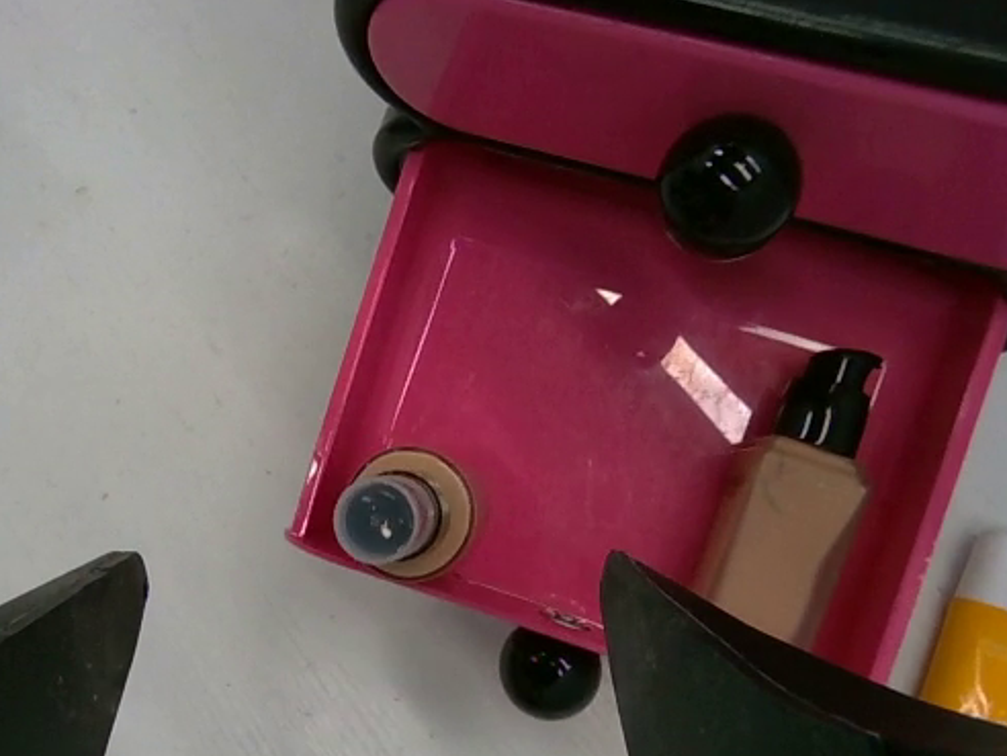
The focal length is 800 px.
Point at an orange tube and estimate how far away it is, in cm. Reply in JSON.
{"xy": [1001, 640], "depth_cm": 27.4}
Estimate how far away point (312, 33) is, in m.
0.367
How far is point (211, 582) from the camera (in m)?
0.329
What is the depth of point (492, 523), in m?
0.267
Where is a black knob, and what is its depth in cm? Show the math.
Pixel: (727, 181)
Edges: (682, 138), (776, 232)
Span in pixels = √((776 − 682)² + (232 − 138)²) = 133 px
Actual span ≈ 2.9 cm
Distance from the camera = focal length × actual span ÷ span in pixels = 800 × 2.9 ÷ 133 = 17.4 cm
